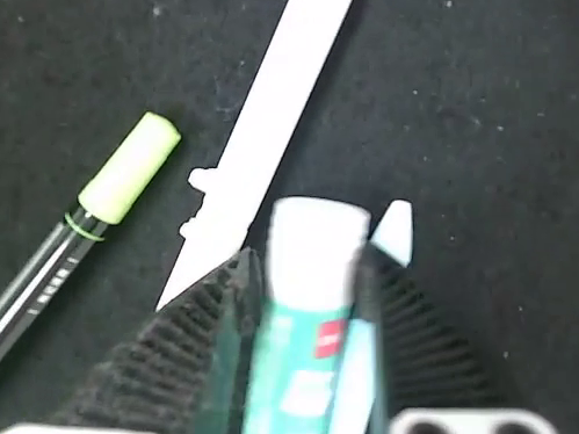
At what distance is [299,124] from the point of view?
0.425 feet

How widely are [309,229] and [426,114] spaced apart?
0.137 feet

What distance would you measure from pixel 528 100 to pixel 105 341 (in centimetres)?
12.3

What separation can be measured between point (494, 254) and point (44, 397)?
4.83 inches

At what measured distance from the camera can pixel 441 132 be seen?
0.425 feet

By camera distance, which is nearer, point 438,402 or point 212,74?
point 438,402

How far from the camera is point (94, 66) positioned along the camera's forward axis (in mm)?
123

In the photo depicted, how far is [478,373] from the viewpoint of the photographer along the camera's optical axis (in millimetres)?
91

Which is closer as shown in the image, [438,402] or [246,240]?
[438,402]

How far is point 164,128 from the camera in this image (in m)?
0.122

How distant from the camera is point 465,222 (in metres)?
0.134

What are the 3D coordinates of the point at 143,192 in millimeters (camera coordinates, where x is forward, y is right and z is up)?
(131, -36, 6)

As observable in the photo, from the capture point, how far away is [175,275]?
133mm

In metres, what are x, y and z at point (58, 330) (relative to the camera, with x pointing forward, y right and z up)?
(0.136, -0.058, -0.028)

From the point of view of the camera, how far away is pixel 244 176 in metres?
0.128

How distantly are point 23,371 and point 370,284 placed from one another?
9.1 centimetres

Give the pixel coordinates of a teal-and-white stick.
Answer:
(289, 390)
